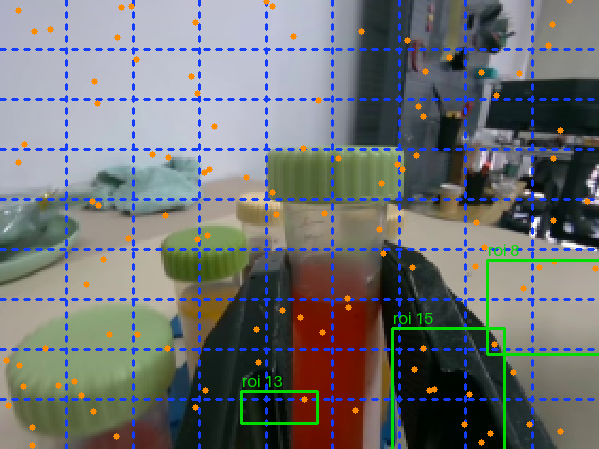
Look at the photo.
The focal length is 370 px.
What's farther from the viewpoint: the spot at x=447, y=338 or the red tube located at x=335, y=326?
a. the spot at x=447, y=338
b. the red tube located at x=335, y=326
b. the red tube located at x=335, y=326
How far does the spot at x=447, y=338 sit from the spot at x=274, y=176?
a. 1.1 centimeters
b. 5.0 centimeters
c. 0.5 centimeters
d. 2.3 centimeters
b. 5.0 centimeters
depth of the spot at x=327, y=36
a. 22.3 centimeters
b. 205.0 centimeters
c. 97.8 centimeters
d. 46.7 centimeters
c. 97.8 centimeters
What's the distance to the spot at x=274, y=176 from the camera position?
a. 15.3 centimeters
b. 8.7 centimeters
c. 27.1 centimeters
b. 8.7 centimeters
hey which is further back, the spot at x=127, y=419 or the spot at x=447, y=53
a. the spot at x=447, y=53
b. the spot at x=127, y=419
a. the spot at x=447, y=53
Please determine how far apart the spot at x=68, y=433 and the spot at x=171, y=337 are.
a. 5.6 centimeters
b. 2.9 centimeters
b. 2.9 centimeters
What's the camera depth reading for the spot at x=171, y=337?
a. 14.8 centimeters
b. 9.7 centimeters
b. 9.7 centimeters
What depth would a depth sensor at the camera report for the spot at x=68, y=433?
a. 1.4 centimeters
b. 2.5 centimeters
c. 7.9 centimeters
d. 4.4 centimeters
c. 7.9 centimeters
